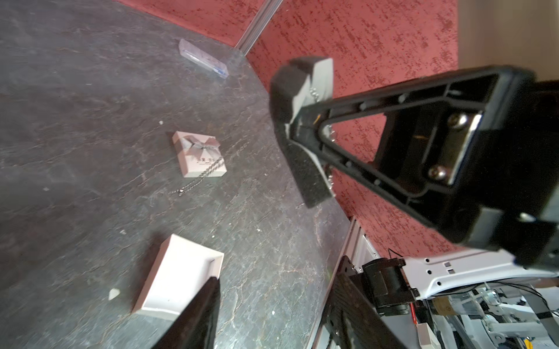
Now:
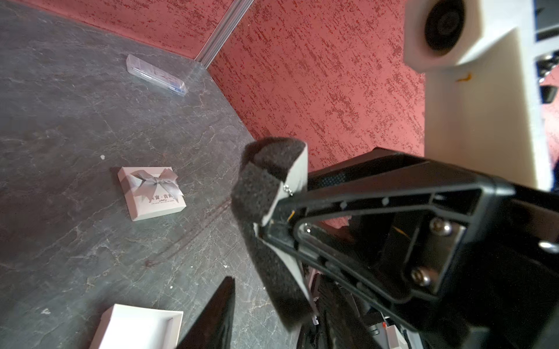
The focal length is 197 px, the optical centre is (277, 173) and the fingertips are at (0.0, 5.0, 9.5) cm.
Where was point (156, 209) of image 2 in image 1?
[202, 169]
